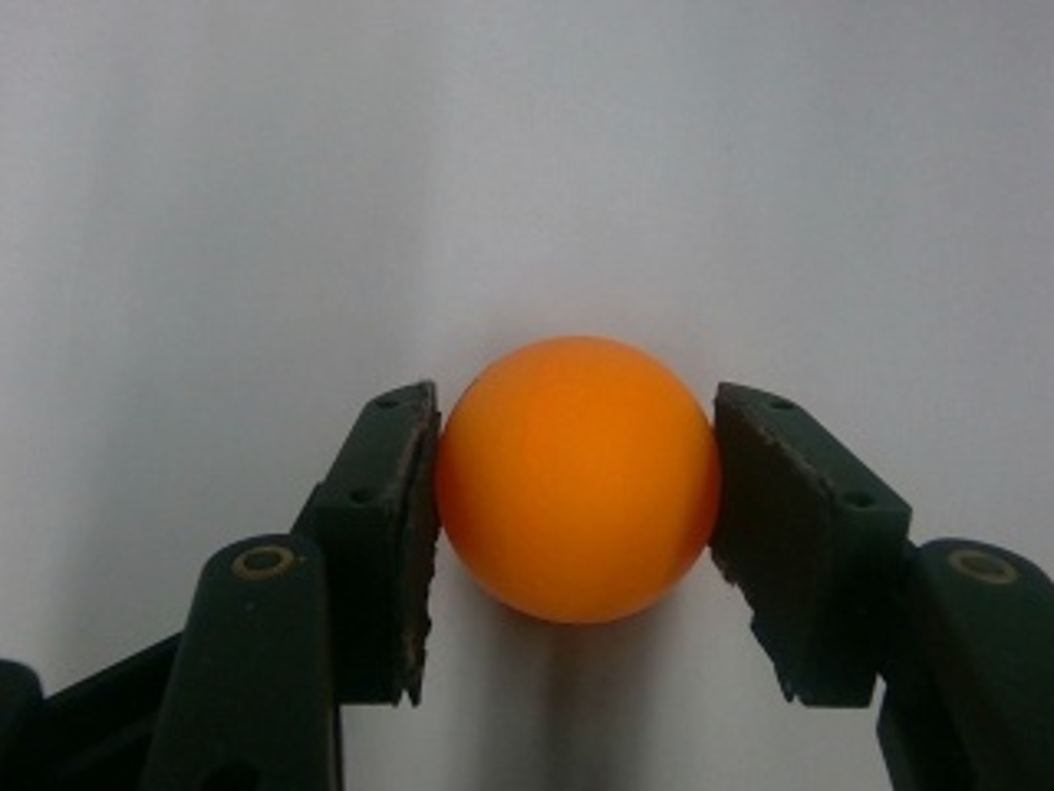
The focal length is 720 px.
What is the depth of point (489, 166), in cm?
13.4
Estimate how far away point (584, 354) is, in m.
0.086
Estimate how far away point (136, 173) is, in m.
0.137
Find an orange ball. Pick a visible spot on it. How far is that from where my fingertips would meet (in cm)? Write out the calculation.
Where the fingertips would meet: at (574, 443), depth ≈ 11.4 cm
Orange ball: at (578, 449), depth ≈ 7.6 cm
Forward = object depth − fingertip depth = 7.6 − 11.4 = -3.8 cm
Right of the fingertips ≈ -0.3 cm
Down from the fingertips ≈ -0.2 cm
Distance = √(forward² + right² + down²) = √((-3.8)² + (-0.3)² + (-0.2)²) = 3.8 cm
